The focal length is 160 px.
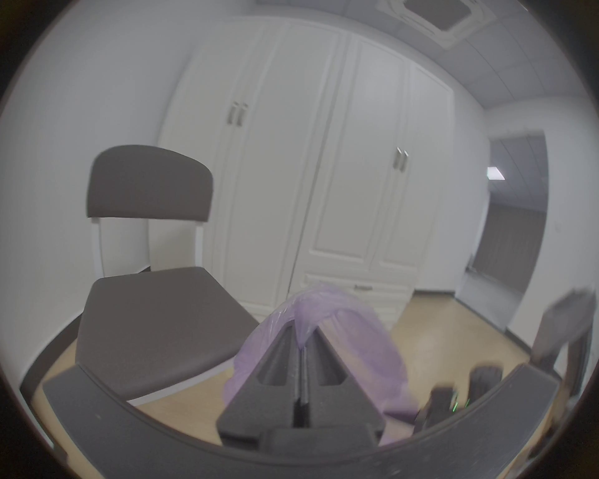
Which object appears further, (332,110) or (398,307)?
(398,307)

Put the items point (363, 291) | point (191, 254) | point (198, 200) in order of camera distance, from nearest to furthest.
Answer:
1. point (198, 200)
2. point (191, 254)
3. point (363, 291)

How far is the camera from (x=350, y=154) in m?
0.656

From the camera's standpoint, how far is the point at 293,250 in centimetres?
75.1

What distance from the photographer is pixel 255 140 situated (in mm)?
611

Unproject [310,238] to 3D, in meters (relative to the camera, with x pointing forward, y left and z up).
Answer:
(0.743, -0.052, 0.006)

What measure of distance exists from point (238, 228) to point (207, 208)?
22.0 centimetres

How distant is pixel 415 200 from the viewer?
0.736m

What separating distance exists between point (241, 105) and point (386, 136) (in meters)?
0.688

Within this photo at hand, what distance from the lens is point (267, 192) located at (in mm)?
674

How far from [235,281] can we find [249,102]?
2.785ft

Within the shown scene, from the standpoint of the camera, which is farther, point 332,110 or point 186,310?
point 332,110

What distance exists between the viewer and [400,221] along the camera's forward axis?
0.760m

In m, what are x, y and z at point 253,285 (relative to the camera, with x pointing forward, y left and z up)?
(0.783, 0.228, -0.229)

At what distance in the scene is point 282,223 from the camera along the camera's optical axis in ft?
2.342

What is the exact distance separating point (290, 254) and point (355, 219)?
34.9 centimetres

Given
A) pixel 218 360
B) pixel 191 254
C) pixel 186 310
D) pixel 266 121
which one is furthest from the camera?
pixel 191 254

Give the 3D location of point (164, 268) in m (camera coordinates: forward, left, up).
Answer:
(0.717, 0.733, -0.156)

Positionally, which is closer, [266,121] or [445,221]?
[266,121]

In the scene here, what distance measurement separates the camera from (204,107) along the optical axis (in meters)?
0.542

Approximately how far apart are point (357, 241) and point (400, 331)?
2.759 ft

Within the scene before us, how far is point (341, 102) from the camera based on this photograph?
58.7cm

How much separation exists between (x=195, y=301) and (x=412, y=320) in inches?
61.19
